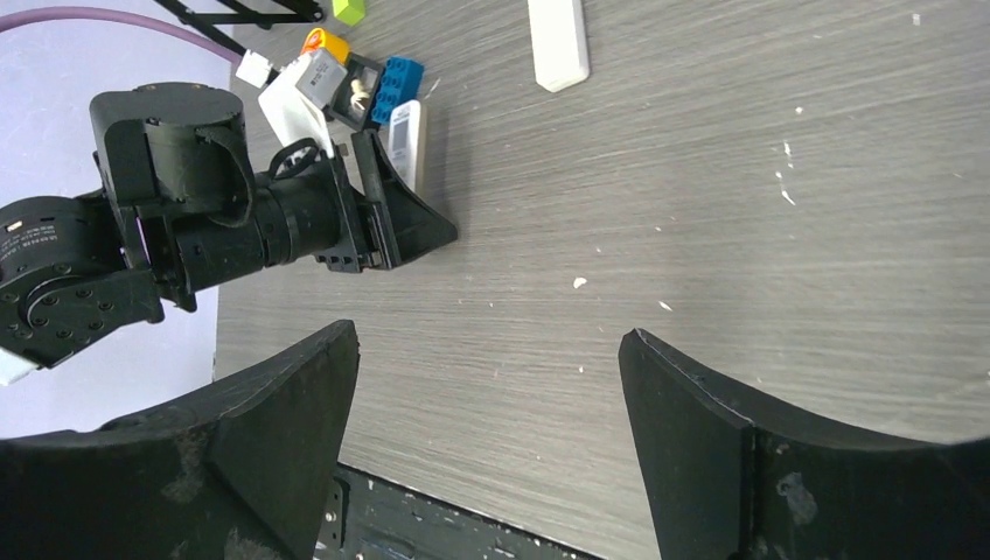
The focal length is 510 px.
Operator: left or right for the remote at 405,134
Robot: Pretty sure it's left.
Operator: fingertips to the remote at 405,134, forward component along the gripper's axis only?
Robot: Roughly 31.7 centimeters ahead of the tips.
